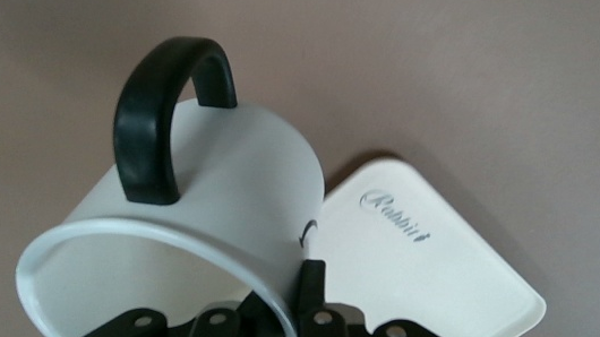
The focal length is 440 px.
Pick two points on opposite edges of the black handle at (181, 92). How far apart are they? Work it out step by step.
Physical size ≈ 5.3 cm
Edge pixels: (123, 187), (213, 41)
Size in pixels = √((213 − 123)² + (187 − 41)²) = 172 px
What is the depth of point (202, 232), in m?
0.122
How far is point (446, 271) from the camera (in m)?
0.458
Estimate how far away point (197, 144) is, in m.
0.149
